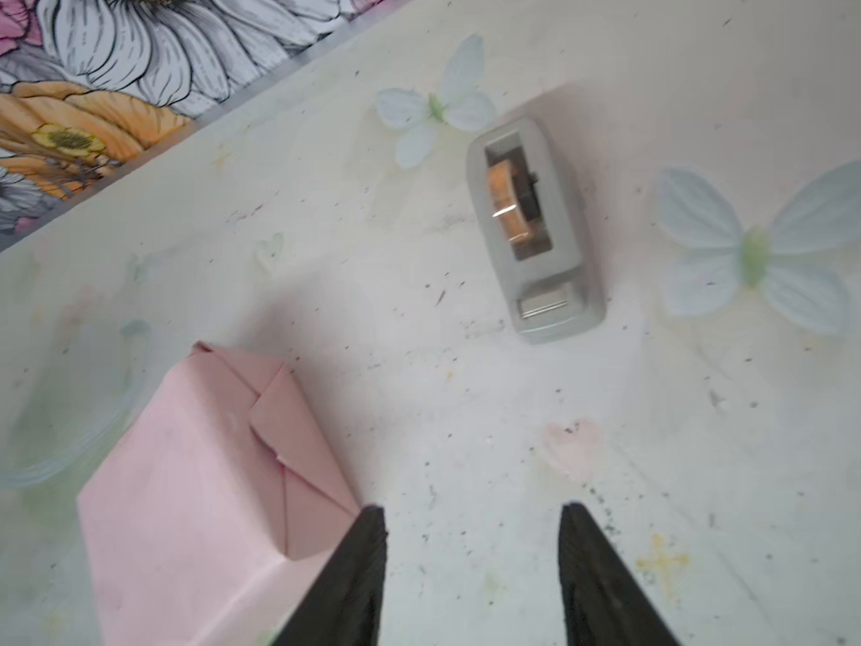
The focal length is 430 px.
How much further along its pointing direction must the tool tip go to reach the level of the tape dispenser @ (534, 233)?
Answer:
0.168 m
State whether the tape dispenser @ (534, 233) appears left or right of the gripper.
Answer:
right
